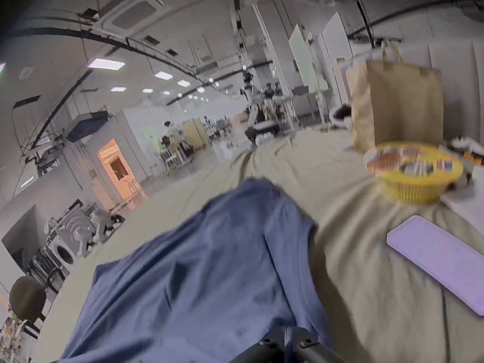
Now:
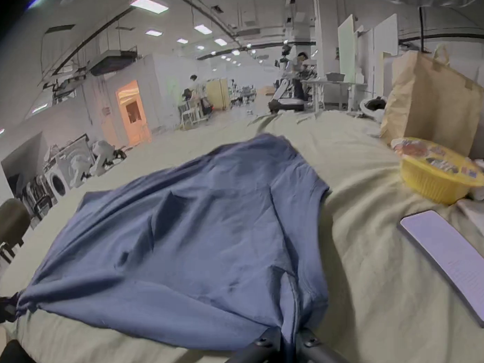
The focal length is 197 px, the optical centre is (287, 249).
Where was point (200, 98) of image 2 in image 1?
[179, 142]
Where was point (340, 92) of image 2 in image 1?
[309, 103]
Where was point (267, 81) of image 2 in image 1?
[237, 109]
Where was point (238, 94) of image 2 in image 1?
[214, 129]
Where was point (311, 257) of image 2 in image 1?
[310, 300]
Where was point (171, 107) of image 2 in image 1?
[154, 156]
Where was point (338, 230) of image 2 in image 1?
[330, 264]
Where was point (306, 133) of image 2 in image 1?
[284, 163]
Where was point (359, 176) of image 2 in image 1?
[342, 201]
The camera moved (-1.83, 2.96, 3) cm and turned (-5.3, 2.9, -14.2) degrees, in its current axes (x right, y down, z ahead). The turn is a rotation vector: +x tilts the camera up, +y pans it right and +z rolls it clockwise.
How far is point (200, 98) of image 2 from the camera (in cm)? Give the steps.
Same point in image 1: (179, 142)
Lens distortion: too large to triangulate
Estimated depth ≈ 448.2 cm
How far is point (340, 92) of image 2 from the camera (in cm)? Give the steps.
Same point in image 1: (309, 103)
Lens distortion: too large to triangulate
Estimated depth ≈ 393.7 cm
